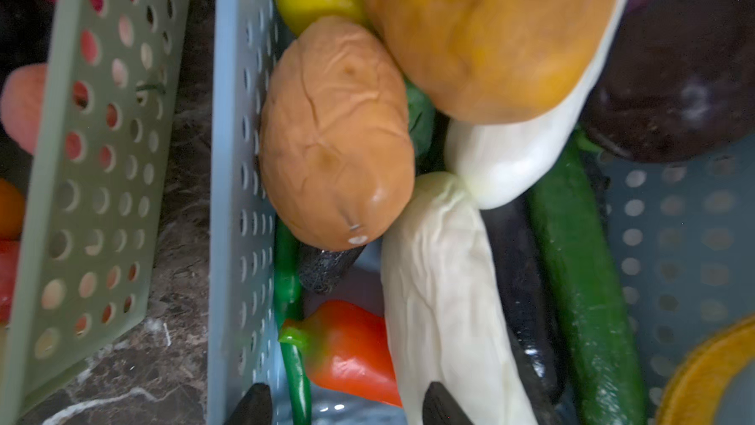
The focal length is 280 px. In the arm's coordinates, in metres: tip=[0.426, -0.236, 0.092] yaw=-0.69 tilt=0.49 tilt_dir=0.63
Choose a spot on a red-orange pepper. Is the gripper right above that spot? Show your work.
Red-orange pepper: pixel (339, 338)
Spot straight below the gripper: (332, 357)
Gap right in the image: about 0.004 m
Gap up in the image: about 0.008 m
Image right, in the arm's axes = (cos(yaw), sin(yaw)) = (cos(-0.69), sin(-0.69)) = (0.771, -0.637)
Image up, in the arm's axes = (-sin(yaw), cos(yaw)) = (0.637, 0.771)
Move = gap right * image right + gap up * image up = 0.004 * (0.771, -0.637) + 0.008 * (0.637, 0.771) = (0.008, 0.004) m
New position = tip + move = (0.426, -0.236) + (0.008, 0.004) = (0.434, -0.232) m
Length of the move = sqrt(0.008^2 + 0.004^2) = 0.009 m
Lined up (within 0.02 m)? 0.009 < 0.02, so yes
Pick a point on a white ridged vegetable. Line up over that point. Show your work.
White ridged vegetable: pixel (446, 326)
Spot straight below the gripper: (332, 357)
Gap right in the image: about 0.036 m
Gap up in the image: about 0.023 m
Image right, in the arm's axes = (cos(yaw), sin(yaw)) = (cos(-0.69), sin(-0.69)) = (0.771, -0.637)
Image up, in the arm's axes = (-sin(yaw), cos(yaw)) = (0.637, 0.771)
Move = gap right * image right + gap up * image up = 0.036 * (0.771, -0.637) + 0.023 * (0.637, 0.771) = (0.042, -0.005) m
New position = tip + move = (0.426, -0.236) + (0.042, -0.005) = (0.468, -0.241) m
Length of the move = sqrt(0.042^2 + (-0.005)^2) = 0.042 m
Lined up before the move (within 0.02 m)? 0.042 >= 0.02, so no
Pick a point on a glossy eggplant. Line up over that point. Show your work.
Glossy eggplant: pixel (528, 308)
Spot straight below the gripper: (332, 357)
Gap right in the image: about 0.098 m
Gap up in the image: about 0.019 m
Image right, in the arm's axes = (cos(yaw), sin(yaw)) = (cos(-0.69), sin(-0.69)) = (0.771, -0.637)
Image up, in the arm's axes = (-sin(yaw), cos(yaw)) = (0.637, 0.771)
Move = gap right * image right + gap up * image up = 0.098 * (0.771, -0.637) + 0.019 * (0.637, 0.771) = (0.088, -0.048) m
New position = tip + move = (0.426, -0.236) + (0.088, -0.048) = (0.514, -0.284) m
Length of the move = sqrt(0.088^2 + (-0.048)^2) = 0.100 m
Lined up before the move (within 0.02 m)? 0.100 >= 0.02, so no
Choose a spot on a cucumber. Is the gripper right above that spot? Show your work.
Cucumber: pixel (579, 262)
Spot straight below the gripper: (332, 357)
Gap right in the image: about 0.116 m
Gap up in the image: about 0.041 m
Image right, in the arm's axes = (cos(yaw), sin(yaw)) = (cos(-0.69), sin(-0.69)) = (0.771, -0.637)
Image up, in the arm's axes = (-sin(yaw), cos(yaw)) = (0.637, 0.771)
Move = gap right * image right + gap up * image up = 0.116 * (0.771, -0.637) + 0.041 * (0.637, 0.771) = (0.116, -0.042) m
New position = tip + move = (0.426, -0.236) + (0.116, -0.042) = (0.542, -0.278) m
Length of the move = sqrt(0.116^2 + (-0.042)^2) = 0.123 m
Lined up (within 0.02 m)? 0.123 >= 0.02, so no
